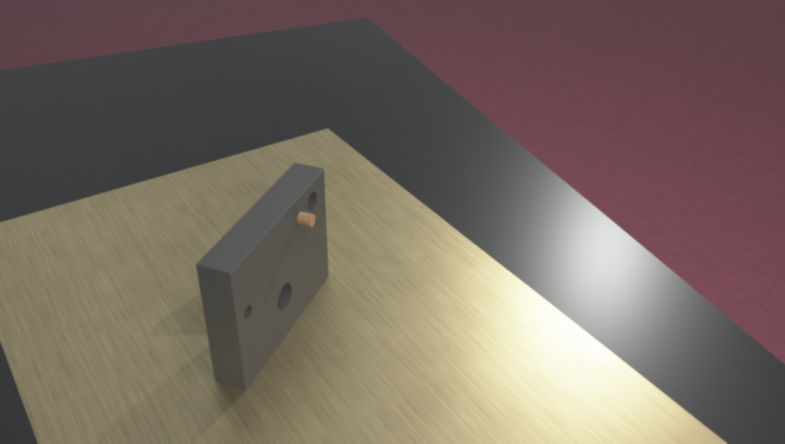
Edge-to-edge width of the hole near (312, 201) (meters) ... 0.016
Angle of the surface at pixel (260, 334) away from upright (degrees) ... 0
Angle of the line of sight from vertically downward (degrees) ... 56
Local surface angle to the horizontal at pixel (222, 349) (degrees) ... 90
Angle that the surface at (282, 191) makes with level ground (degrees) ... 0
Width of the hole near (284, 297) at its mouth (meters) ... 0.021
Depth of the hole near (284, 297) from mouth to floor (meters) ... 0.006
